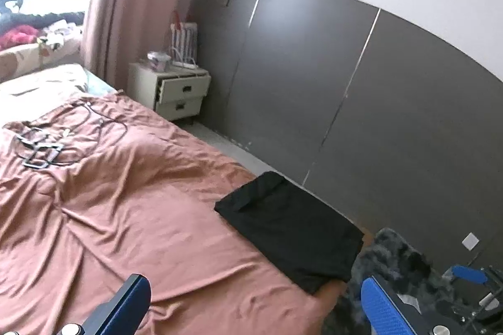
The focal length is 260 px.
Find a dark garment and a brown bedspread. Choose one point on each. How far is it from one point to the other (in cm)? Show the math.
Dark garment: pixel (298, 232), depth ≈ 53.9 cm
Brown bedspread: pixel (93, 208), depth ≈ 46.8 cm
Offset in the image plane ≈ 43.8 cm
Depth offset = 53.9 - 46.8 = 7.1 cm
Straight-line distance = sqrt(offset in the image plane^2 + depth offset^2) = sqrt(43.8^2 + 7.1^2) = 44.4 cm
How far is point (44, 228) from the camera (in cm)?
38.2
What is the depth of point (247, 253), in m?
0.492
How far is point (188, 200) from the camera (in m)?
0.567
